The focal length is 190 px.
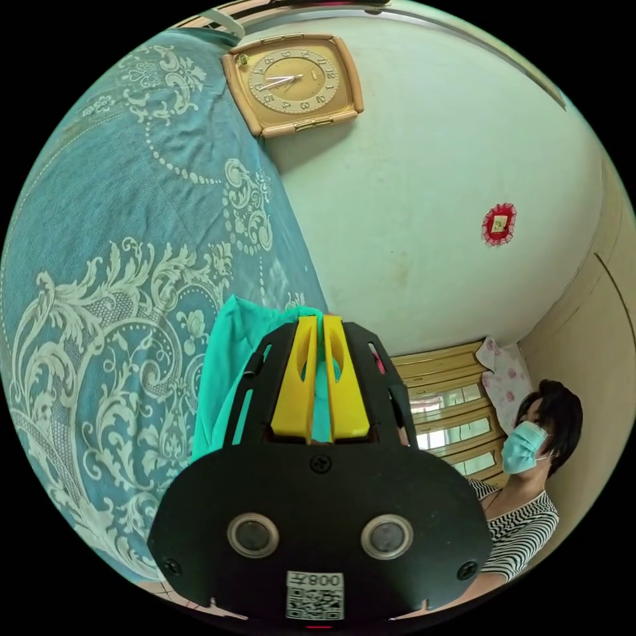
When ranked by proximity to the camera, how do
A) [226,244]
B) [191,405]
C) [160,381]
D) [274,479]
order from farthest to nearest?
[226,244] > [191,405] > [160,381] > [274,479]

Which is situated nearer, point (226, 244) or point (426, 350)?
point (226, 244)

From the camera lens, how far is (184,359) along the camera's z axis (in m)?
0.221

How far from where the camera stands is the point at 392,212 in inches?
33.24

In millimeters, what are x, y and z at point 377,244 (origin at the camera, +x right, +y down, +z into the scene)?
(339, -460, 1014)

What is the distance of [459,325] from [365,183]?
185.7 cm

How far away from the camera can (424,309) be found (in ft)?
5.029

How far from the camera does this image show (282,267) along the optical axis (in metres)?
0.636

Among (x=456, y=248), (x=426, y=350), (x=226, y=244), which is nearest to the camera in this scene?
(x=226, y=244)

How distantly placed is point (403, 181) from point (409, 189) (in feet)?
0.192

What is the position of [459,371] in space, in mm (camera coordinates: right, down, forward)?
(1773, 630, 1929)

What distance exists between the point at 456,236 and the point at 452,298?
26.13 inches

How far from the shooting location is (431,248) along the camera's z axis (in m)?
1.013

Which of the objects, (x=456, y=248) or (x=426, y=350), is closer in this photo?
(x=456, y=248)

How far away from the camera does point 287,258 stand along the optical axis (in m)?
0.687

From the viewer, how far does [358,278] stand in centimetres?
124.7

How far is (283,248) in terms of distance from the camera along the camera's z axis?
0.657 metres

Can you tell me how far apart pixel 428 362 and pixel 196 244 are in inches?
100.35

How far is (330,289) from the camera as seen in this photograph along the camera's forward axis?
52.43 inches

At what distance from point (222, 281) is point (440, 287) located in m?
1.521

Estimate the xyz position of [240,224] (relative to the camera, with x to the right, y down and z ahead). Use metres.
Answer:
(-0.199, -0.243, 0.400)

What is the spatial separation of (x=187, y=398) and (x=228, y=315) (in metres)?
0.157

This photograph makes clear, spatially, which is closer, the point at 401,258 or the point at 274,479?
the point at 274,479
